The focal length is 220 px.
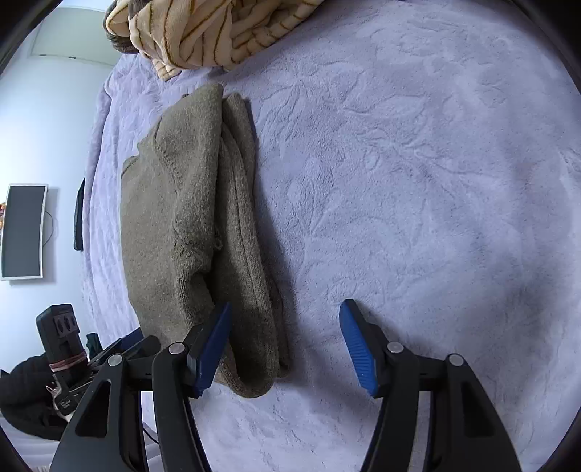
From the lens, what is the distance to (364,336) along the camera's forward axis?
8.5cm

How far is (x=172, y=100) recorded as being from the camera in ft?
0.788

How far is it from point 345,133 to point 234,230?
3.53 inches

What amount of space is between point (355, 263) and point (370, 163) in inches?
2.23

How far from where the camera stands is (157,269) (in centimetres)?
16.6

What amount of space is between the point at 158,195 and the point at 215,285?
0.099 meters

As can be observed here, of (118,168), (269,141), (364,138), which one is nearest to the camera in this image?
(364,138)

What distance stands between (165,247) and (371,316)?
0.514ft

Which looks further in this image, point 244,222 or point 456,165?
point 244,222

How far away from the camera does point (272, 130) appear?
0.145 metres

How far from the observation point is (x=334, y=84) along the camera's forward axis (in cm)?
11.6

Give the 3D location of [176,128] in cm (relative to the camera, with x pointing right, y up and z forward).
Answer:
(-9.2, 9.7, 15.1)

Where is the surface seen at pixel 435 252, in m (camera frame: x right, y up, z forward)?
(0.077, -0.004, 0.097)

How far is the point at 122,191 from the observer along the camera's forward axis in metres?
0.226

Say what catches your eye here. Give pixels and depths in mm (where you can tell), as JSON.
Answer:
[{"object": "sweater", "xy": [189, 225], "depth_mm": 127}, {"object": "dark screen", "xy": [24, 232]}]

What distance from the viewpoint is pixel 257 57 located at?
0.154 m

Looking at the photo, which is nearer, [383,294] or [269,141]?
[383,294]

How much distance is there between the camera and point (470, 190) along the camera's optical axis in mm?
82
